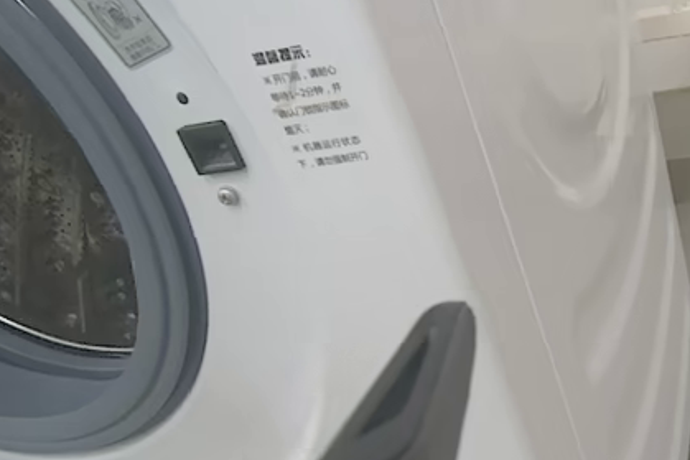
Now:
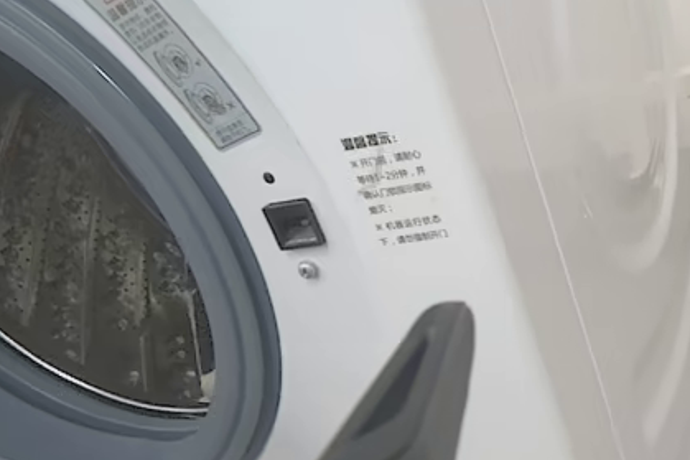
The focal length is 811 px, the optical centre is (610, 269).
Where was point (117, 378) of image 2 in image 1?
[54, 320]
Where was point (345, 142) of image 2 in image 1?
[256, 57]
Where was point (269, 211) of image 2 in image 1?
[184, 134]
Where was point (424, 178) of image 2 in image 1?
[340, 96]
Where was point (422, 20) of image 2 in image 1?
out of view
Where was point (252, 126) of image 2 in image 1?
[162, 42]
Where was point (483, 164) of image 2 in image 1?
[404, 83]
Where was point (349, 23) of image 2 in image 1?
out of view
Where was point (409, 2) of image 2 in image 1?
out of view
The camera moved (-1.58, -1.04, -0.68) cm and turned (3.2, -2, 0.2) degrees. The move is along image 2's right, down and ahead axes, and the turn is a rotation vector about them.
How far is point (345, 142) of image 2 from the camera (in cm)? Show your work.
In image 1: (256, 57)
Lens distortion: small
Corrected for the turn = (256, 57) rotated by (-3.2, 2, -0.2) degrees = (293, 109)
Disparity in x = 293 − 345 = -52 px
Pixels from centre = 293 − 610 = -317 px
Depth = (focal length × move right − pixels from centre × move ahead) ÷ disparity = (811 × (-1.58) − (-317) × (-0.68)) ÷ (-52) = (-1281.38 − 215.56) ÷ (-52) = -1496.94 ÷ (-52) = 28.8 cm
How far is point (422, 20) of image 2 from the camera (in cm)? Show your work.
In image 1: out of view, so can't triangulate
Depth ≈ 26.7 cm
